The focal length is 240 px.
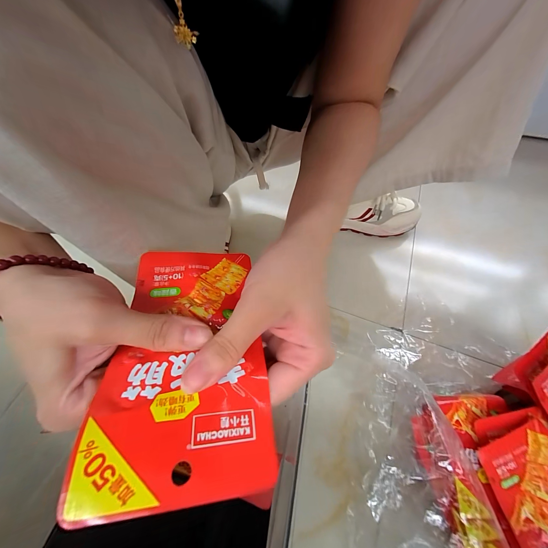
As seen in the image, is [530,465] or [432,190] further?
[432,190]

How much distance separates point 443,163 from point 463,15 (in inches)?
6.41

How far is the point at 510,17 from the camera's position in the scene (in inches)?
8.41

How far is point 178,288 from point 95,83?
0.118 meters

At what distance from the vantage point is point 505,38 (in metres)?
0.241

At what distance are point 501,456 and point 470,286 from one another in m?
1.095

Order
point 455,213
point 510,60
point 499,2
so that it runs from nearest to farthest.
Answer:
point 499,2 → point 510,60 → point 455,213

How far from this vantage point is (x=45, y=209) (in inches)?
4.85

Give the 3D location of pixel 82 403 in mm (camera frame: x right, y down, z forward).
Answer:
(-95, 64, 117)

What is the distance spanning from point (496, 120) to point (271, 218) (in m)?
0.391

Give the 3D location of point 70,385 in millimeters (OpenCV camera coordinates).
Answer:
(-102, 56, 118)

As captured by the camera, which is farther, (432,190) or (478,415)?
(432,190)

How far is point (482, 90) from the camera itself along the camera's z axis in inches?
10.69

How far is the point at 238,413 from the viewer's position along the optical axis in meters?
0.119

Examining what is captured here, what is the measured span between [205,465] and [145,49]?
0.204 meters

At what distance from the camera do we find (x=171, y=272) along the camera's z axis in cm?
18.1

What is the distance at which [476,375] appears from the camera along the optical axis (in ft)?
1.116

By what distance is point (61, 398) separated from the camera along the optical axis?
0.115 meters

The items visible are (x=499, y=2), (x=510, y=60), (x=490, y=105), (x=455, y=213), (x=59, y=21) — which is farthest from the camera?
(x=455, y=213)

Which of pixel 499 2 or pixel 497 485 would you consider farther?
pixel 497 485

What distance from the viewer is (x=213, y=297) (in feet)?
0.564

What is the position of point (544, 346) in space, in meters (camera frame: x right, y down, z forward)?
(0.293, 0.079, 0.255)

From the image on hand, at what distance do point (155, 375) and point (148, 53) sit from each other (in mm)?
168
